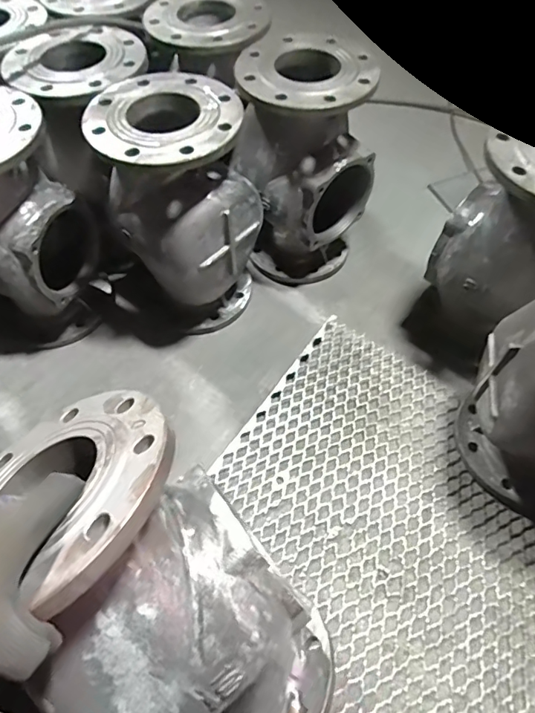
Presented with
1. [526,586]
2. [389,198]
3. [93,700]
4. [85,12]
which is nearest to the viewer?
[93,700]

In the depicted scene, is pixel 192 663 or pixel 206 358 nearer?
pixel 192 663

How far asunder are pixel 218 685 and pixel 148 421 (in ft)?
0.730

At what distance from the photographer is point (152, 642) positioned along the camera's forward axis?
0.367 meters

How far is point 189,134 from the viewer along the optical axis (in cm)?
62.5

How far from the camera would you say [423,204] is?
1.116 metres

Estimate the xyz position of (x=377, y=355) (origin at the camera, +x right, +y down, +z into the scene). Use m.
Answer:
(0.198, -0.002, 0.871)

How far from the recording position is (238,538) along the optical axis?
415mm

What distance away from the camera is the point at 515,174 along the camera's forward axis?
22.99 inches

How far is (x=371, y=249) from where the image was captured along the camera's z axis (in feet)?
3.307

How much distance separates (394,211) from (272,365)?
50.5 cm

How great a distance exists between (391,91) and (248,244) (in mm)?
1094

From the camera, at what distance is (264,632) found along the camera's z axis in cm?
40.6

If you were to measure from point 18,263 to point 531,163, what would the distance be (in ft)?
2.315

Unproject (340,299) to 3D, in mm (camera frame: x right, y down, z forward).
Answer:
(142, -110, 936)

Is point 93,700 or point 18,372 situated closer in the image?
point 93,700

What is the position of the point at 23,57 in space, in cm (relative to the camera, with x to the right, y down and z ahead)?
(-37.5, -46.0, 74.2)

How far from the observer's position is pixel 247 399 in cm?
82.5

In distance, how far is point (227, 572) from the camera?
0.397m

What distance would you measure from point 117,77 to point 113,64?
36 mm

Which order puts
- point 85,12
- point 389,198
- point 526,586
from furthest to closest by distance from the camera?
point 389,198 > point 85,12 > point 526,586

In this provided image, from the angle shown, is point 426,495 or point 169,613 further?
point 426,495

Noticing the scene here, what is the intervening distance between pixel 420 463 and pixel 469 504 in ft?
0.298
